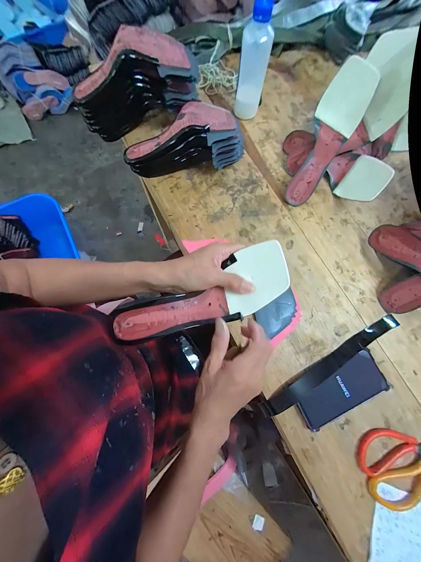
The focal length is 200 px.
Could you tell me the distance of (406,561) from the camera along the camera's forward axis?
1.023ft

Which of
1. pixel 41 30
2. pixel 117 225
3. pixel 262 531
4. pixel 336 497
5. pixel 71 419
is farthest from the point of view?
pixel 41 30

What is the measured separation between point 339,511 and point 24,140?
6.673ft

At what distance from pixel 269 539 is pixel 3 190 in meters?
1.98

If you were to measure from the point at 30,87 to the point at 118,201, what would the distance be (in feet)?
2.82

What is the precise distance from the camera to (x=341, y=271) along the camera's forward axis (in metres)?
0.42

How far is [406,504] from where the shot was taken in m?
0.33

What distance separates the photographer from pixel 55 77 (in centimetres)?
115.5

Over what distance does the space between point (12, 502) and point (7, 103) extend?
1992mm

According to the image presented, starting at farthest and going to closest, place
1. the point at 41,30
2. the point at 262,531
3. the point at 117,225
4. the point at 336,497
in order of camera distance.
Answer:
the point at 41,30
the point at 117,225
the point at 262,531
the point at 336,497

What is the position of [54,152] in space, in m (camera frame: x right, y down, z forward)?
(-0.946, -0.777, 1.221)

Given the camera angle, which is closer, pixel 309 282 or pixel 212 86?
pixel 309 282

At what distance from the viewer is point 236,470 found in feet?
1.64

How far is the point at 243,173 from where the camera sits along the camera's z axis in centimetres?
46.5

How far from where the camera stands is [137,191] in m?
1.17

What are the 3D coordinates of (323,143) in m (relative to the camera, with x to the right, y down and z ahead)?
(0.235, -0.287, 0.420)

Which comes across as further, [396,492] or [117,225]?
[117,225]

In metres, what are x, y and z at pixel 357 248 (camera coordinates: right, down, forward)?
(0.314, -0.069, 0.430)

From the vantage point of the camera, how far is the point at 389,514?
1.073 feet

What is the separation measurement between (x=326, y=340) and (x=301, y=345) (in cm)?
5.1

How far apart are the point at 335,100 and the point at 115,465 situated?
2.122 feet

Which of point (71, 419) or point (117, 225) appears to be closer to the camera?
point (71, 419)

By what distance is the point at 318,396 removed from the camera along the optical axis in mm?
347
